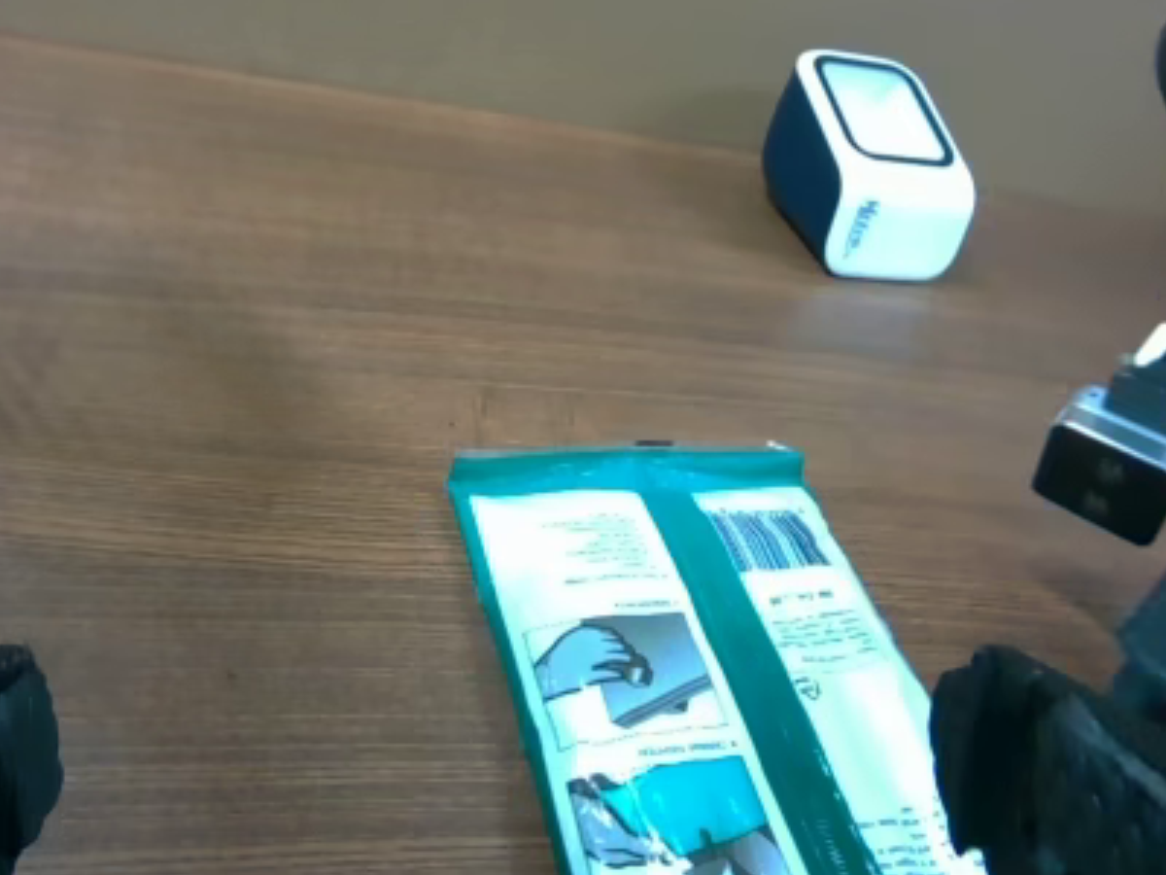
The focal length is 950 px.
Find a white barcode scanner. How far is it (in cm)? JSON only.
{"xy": [867, 170], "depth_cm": 50.5}
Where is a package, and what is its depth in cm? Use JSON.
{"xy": [718, 692], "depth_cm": 28.3}
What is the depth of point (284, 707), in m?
0.26
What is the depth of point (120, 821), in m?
0.23
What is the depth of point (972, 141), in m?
0.67
